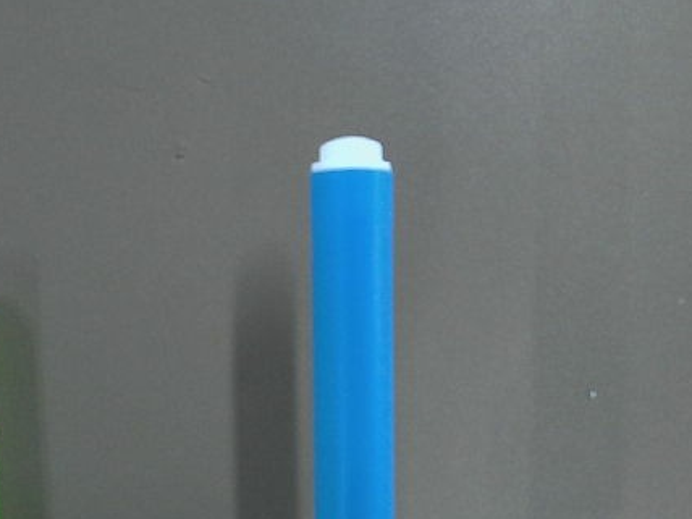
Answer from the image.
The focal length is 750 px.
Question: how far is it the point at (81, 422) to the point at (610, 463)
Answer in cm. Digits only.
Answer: 13.9

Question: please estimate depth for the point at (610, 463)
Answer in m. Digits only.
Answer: 0.202

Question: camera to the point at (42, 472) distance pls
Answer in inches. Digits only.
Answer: 7.6

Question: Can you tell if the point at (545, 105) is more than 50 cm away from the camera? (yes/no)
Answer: No.

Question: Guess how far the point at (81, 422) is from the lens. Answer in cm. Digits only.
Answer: 19.4

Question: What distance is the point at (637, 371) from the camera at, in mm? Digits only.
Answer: 203

